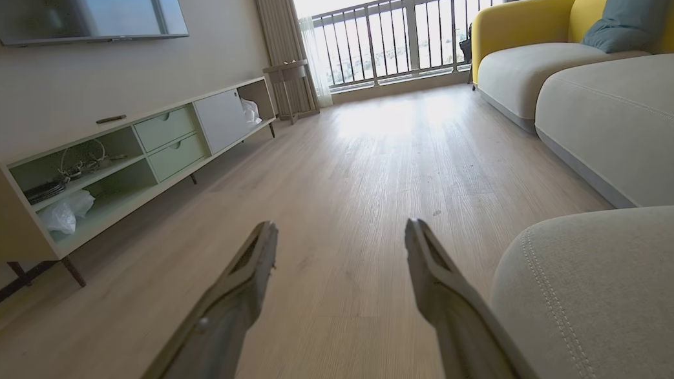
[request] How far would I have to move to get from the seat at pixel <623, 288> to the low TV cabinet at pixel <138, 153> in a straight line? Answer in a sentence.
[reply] Measured point to point, the seat at pixel <623, 288> and the low TV cabinet at pixel <138, 153> are 1.60 m apart.
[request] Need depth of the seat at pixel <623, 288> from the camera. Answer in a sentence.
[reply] The z-distance from the camera to the seat at pixel <623, 288> is 0.28 m.
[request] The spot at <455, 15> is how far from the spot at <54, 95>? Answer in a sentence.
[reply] The vector from the spot at <54, 95> to the spot at <455, 15> has a length of 3.18 m.
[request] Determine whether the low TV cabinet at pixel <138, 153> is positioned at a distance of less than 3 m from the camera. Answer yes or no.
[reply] yes
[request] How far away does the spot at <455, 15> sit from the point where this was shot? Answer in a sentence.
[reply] As far as I can tell, the spot at <455, 15> is 3.02 m from the camera.
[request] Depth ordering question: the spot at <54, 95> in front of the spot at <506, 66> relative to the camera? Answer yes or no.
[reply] yes
